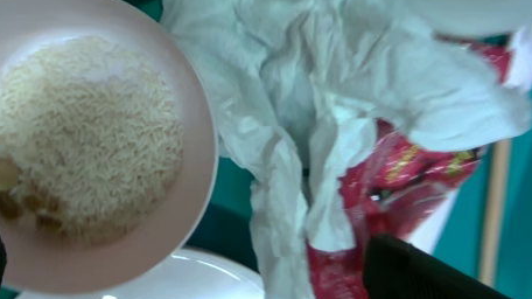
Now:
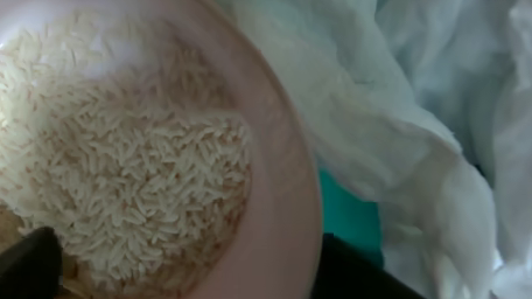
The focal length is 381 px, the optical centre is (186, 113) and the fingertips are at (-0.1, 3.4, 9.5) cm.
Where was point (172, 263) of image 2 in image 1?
[124, 208]
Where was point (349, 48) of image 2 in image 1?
[244, 87]
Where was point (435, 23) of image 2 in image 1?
[284, 79]
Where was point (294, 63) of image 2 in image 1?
[214, 87]
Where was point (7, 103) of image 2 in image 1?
[29, 89]
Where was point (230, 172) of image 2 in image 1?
[169, 153]
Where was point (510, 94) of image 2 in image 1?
[315, 118]
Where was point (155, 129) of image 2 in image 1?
[127, 119]
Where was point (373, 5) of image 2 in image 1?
[259, 65]
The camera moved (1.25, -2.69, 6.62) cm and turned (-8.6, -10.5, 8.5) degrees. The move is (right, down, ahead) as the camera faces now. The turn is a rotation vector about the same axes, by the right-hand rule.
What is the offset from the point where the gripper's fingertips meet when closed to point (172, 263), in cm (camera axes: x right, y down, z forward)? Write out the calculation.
Same point in image 1: (124, 208)
Lens distortion: small
With the camera's turn undone = (124, 208) rotated by (8.6, 10.5, -8.5) degrees = (205, 151)
Shift in y = 151 - 263 = -112 px
Pixels from centre = 151 - 113 = 38 px
Depth = (focal length × move down - pixels from centre × move ahead) / shift = (381 × (-2.69) - 38 × 6.62) / (-112) = (-1024.89 - 251.56) / (-112) = -1276.45 / (-112) = 11.4 cm
Right of the camera = (x - centre x) × depth / focal length = (172 - 186) × 11.4 / 381 = -0.4 cm
Down from the camera = (y - centre y) × depth / focal length = (263 - 113) × 11.4 / 381 = 4.5 cm
From the fingertips = (right, down, depth) - fingertips = (-0.4, 4.5, 11.4) - (-0.1, 3.4, 9.5) = (-0.3, 1.1, 1.9) cm
Between the fingers? maybe
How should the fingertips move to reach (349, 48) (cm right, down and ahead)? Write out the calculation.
Same point in image 1: (244, 87)
Lens distortion: small
With the camera's turn undone = (244, 87) rotated by (8.6, 10.5, -8.5) degrees = (311, 12)
Shift in x = 311 - 349 = -38 px
Pixels from centre = 311 - 186 = 125 px
Depth = (focal length × move right - pixels from centre × move ahead) / shift = (381 × 1.25 - 125 × 6.62) / (-38) = (476.25 - 827.5) / (-38) = -351.25 / (-38) = 9.2 cm
Right of the camera = (x - centre x) × depth / focal length = (349 - 186) × 9.2 / 381 = 3.9 cm
Down from the camera = (y - centre y) × depth / focal length = (48 - 113) × 9.2 / 381 = -1.6 cm
From the fingertips = (right, down, depth) - fingertips = (3.9, -1.6, 9.2) - (-0.1, 3.4, 9.5) = (4.0, -5.0, -0.3) cm
Between the fingers? no
